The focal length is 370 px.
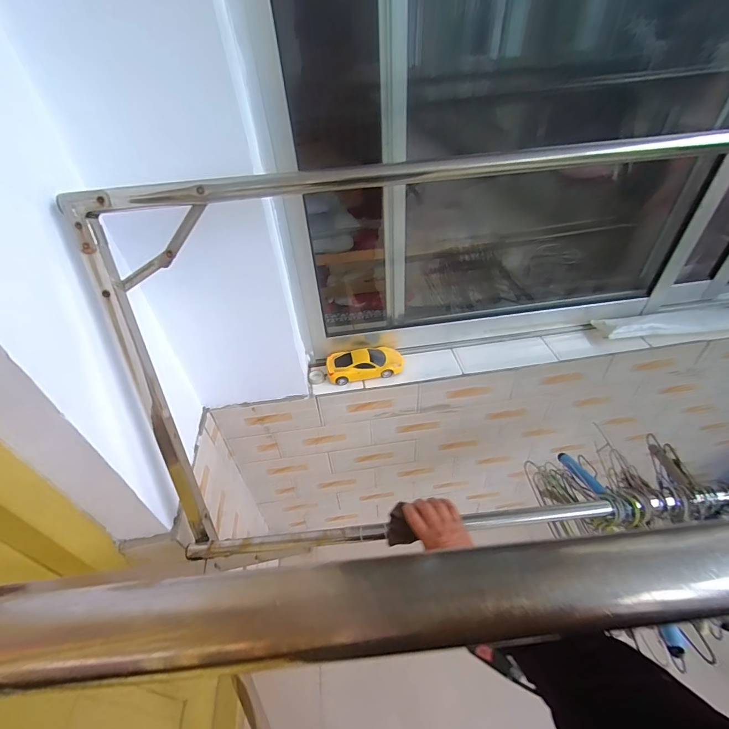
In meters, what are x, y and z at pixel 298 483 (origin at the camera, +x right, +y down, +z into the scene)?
(-0.207, 0.372, 1.153)

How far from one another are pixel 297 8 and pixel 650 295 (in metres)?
1.253

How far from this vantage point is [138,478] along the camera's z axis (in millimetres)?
594

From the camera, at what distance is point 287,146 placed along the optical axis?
65.0 cm

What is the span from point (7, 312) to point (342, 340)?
656mm

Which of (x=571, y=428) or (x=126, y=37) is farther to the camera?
(x=571, y=428)

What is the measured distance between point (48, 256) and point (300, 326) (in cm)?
50.6

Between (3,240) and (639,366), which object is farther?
(639,366)

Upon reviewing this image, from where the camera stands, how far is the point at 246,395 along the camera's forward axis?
0.885 m

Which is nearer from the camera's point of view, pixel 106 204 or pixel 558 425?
pixel 106 204

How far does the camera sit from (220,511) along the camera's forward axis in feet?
2.917

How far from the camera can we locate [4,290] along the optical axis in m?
0.392

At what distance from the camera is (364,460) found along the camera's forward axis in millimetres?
1122

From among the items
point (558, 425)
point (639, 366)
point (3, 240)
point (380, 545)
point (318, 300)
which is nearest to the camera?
point (3, 240)

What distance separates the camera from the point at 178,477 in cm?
60.4

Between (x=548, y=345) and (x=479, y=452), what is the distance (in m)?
0.424

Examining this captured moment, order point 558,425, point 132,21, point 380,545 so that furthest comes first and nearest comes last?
point 558,425 > point 380,545 > point 132,21

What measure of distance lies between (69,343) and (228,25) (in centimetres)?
50.0

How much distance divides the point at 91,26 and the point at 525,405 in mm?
1146

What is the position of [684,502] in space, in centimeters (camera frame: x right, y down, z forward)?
(55.7, 24.0, 63.9)

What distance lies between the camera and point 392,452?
1.110m

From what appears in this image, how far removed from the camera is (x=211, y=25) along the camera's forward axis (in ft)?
1.517

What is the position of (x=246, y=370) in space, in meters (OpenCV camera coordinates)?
(-0.271, 0.013, 0.847)
